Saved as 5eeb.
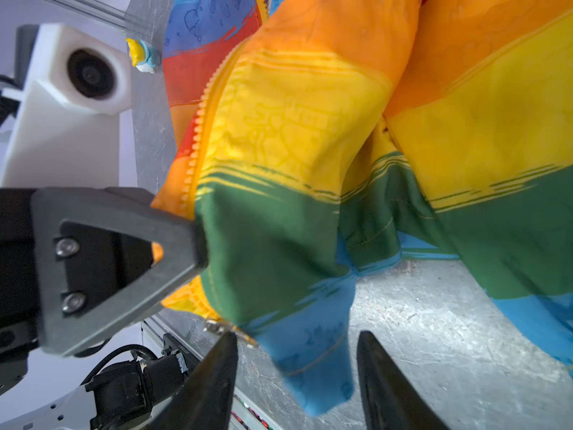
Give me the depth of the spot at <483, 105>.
The spot at <483, 105> sits about 11.8 cm away.

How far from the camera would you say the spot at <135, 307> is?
I'd estimate 9.0 cm.

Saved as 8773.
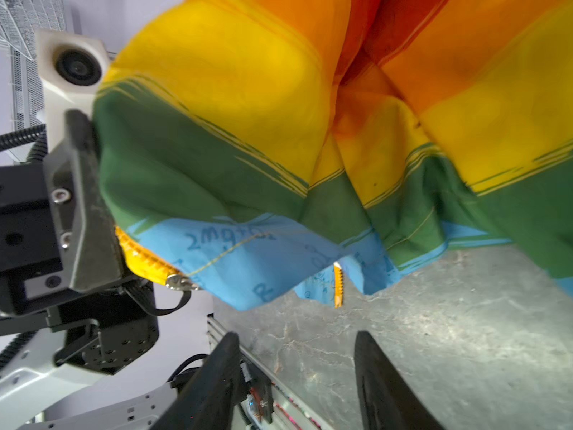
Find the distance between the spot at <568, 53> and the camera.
Maybe 10.1 cm.

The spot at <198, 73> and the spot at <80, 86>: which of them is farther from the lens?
The spot at <80, 86> sits farther back.

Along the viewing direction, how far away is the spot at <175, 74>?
Around 9.5 cm.

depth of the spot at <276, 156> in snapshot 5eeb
9.1 cm or so.

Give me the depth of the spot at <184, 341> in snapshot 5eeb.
The depth is 48.3 cm.

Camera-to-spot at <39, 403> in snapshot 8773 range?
Around 20.7 cm.

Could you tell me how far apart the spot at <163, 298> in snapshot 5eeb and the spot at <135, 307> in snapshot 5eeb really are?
I'd say 1.0 cm.

